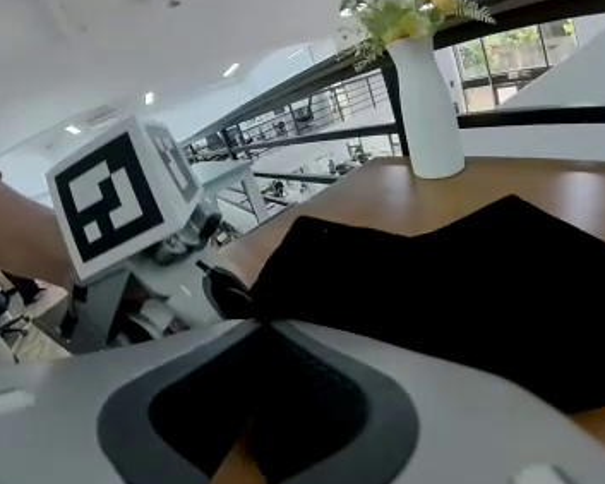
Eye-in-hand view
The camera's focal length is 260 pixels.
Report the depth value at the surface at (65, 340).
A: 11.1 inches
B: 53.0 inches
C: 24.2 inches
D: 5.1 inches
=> D
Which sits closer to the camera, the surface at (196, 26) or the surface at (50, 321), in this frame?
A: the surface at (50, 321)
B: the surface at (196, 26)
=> A
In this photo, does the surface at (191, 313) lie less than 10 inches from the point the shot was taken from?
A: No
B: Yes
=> B
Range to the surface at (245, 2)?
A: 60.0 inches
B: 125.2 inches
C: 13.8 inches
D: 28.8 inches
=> B
